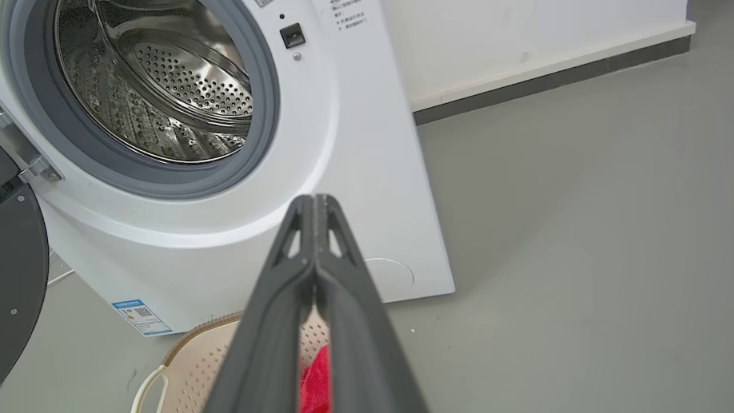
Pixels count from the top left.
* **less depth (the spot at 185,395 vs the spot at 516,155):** the spot at 185,395
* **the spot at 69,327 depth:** 905 millimeters
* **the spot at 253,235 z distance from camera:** 566 millimeters
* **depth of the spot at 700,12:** 1134 millimeters
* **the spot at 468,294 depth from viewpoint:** 696 millimeters
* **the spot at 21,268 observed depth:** 468 millimeters
